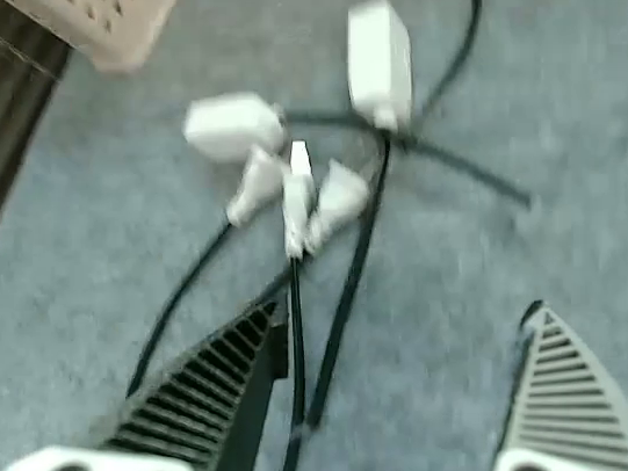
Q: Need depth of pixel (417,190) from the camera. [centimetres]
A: The distance between the lens and pixel (417,190) is 22.0 centimetres.
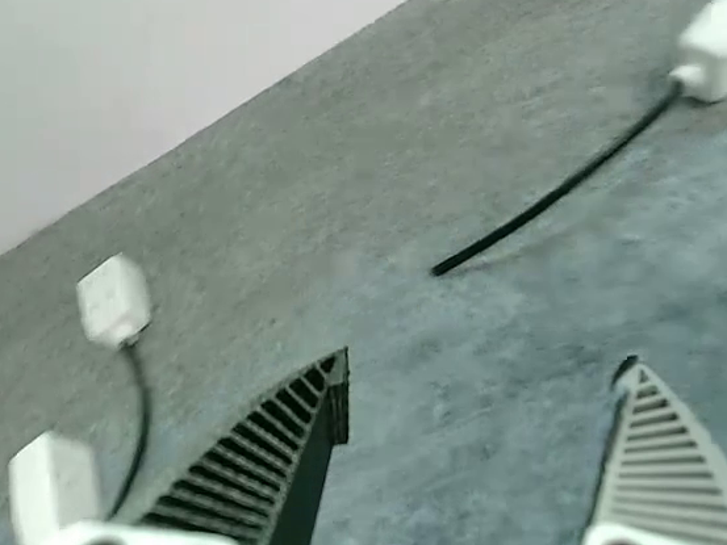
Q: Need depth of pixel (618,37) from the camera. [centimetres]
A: The distance between the lens and pixel (618,37) is 28.5 centimetres.
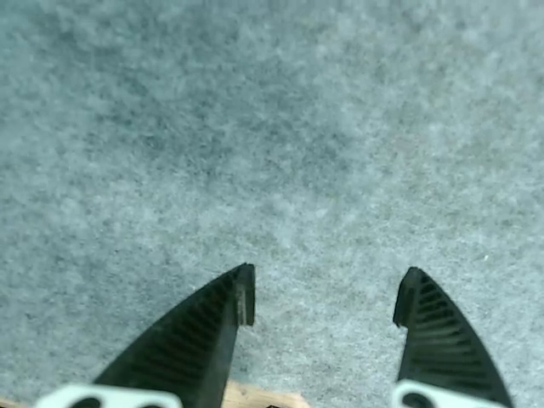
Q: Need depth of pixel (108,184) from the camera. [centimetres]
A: The distance between the lens and pixel (108,184) is 14.5 centimetres.
